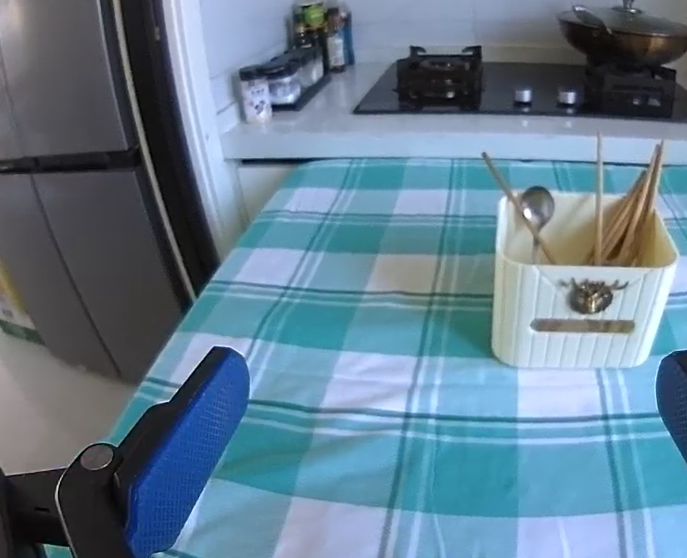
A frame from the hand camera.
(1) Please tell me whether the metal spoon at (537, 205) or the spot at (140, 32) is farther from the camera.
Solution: the spot at (140, 32)
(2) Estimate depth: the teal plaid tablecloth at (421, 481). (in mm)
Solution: 371 millimetres
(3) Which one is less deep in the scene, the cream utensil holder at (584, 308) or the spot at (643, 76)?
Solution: the cream utensil holder at (584, 308)
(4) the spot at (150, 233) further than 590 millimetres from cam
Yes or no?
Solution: yes
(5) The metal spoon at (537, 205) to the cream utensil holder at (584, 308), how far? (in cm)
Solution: 12.7 centimetres
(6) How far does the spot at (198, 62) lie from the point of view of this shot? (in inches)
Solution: 31.5 inches
